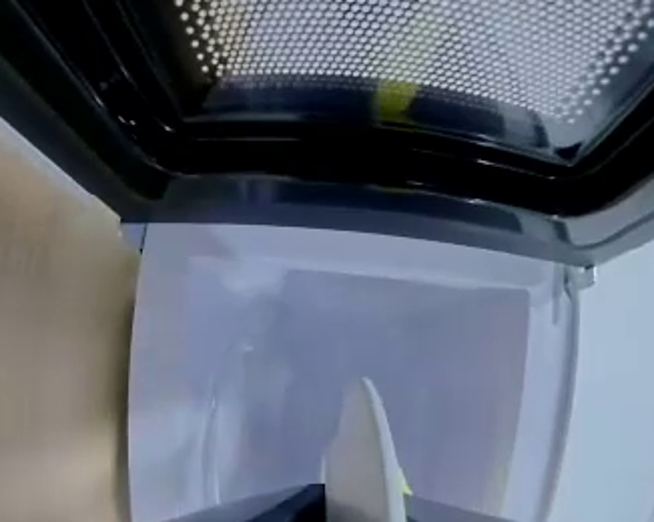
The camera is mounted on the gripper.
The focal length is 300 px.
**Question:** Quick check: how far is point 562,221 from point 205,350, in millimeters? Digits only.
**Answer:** 162

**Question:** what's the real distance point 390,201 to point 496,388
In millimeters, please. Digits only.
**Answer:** 109

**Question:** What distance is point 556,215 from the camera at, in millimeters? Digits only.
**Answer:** 96

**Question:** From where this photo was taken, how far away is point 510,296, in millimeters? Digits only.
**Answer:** 136

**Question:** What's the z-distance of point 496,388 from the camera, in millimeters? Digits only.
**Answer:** 134

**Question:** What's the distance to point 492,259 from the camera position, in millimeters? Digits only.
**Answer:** 126

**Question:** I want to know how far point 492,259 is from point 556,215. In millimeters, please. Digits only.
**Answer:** 35

